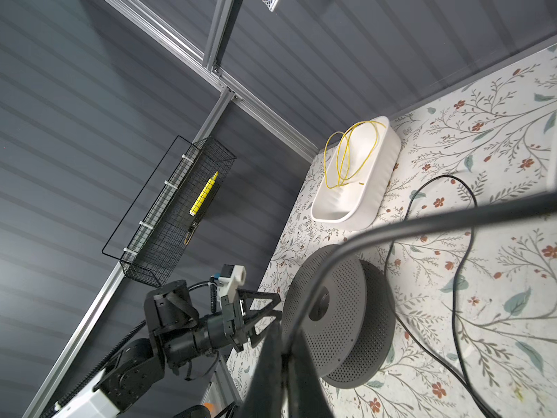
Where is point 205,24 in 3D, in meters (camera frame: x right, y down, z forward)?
(-0.199, -0.475, 0.642)

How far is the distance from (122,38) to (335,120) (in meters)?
0.664

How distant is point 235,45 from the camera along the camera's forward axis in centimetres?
65.6

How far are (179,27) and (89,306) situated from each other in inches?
30.14

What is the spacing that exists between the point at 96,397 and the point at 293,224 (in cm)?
55.3

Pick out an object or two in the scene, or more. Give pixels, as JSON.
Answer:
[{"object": "thin black cable", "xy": [434, 217]}]

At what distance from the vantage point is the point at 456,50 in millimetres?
424

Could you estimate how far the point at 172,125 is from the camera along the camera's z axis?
72.8 cm

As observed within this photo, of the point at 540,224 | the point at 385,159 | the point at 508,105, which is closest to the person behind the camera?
the point at 540,224

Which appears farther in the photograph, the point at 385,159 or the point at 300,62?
the point at 300,62

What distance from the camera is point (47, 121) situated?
60.5cm

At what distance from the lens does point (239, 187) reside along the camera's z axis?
31.73 inches

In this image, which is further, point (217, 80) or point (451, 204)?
point (217, 80)

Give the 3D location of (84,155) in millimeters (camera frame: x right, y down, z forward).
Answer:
(-512, -132, 634)

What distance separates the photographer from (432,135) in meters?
0.436

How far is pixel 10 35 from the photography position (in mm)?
583

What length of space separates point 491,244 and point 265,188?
25.87 inches

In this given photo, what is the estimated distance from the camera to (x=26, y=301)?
57.6 centimetres
